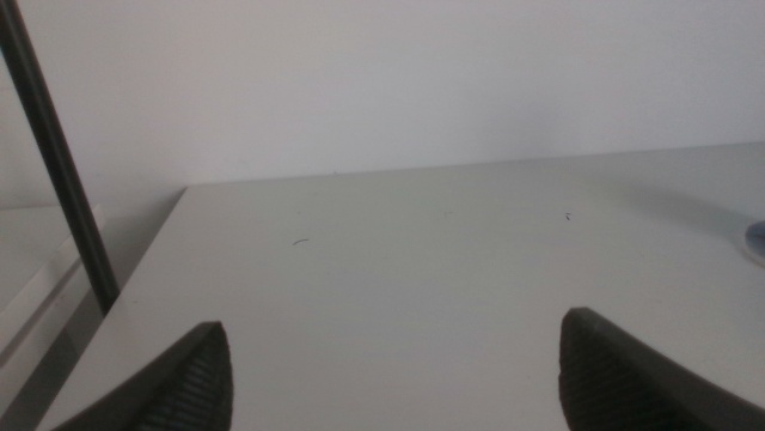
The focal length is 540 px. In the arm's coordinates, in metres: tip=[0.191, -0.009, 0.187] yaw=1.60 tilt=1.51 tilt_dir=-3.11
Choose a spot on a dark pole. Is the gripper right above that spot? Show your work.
Dark pole: pixel (54, 156)
Going straight down, the gripper lands: below the picture
Offset right in the picture ≈ -0.249 m
Offset up in the picture ≈ 0.292 m
Picture right, in the arm's axes = (cos(yaw), sin(yaw)) = (cos(1.60), sin(1.60)) = (-0.029, 1.000)
Picture up, in the arm's axes = (-sin(yaw), cos(yaw)) = (-1.000, -0.029)
Move = offset right × picture right + offset up × picture up = -0.249 × (-0.029, 1.000) + 0.292 × (-1.000, -0.029) = (-0.285, -0.257) m
New position = tip + move = (0.191, -0.009) + (-0.285, -0.257) = (-0.094, -0.266) m
Length of the move = √((-0.285)² + (-0.257)²) = 0.384 m
Lined up (within 0.02 m)? 0.384 ≥ 0.02, so no
